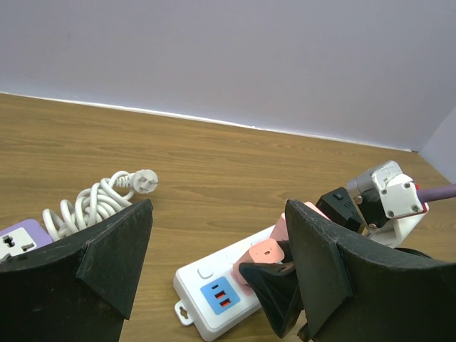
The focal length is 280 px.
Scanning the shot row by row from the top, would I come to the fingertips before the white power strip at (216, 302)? yes
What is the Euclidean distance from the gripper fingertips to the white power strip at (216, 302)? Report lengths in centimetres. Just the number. 18.6
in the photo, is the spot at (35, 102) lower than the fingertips no
